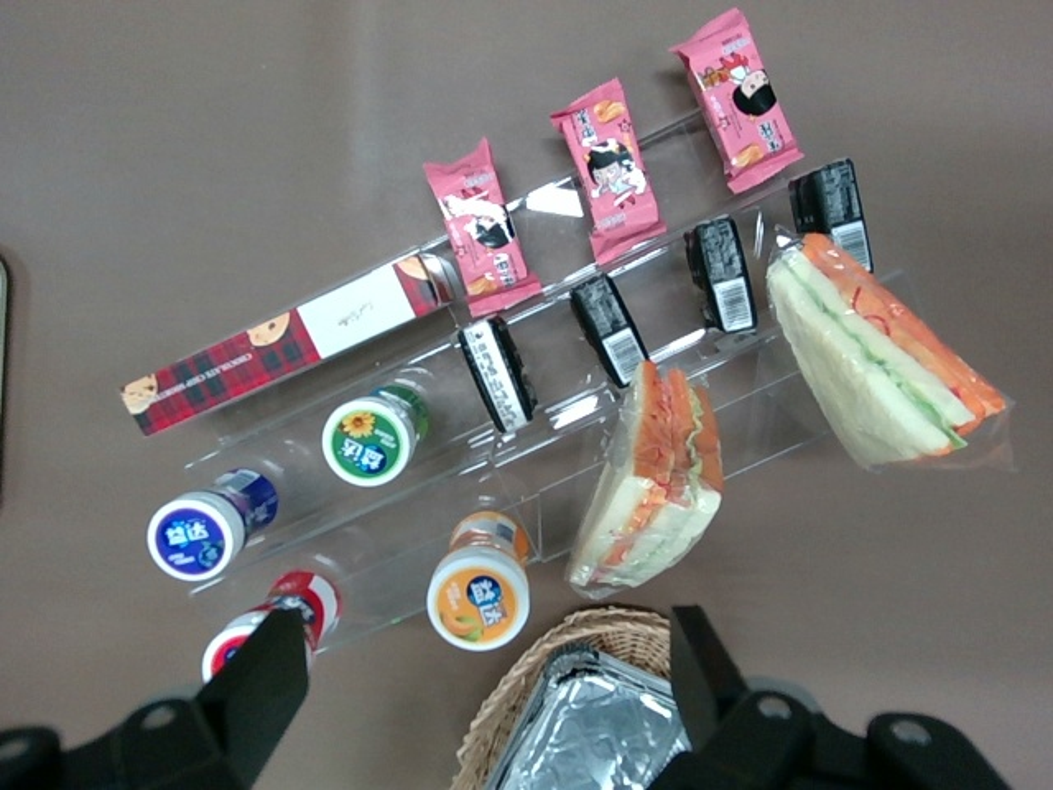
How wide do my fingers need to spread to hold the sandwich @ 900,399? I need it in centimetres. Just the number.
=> 7.3
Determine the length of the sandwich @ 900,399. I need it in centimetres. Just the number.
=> 13.9
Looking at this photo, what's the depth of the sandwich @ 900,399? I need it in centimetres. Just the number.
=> 31.3
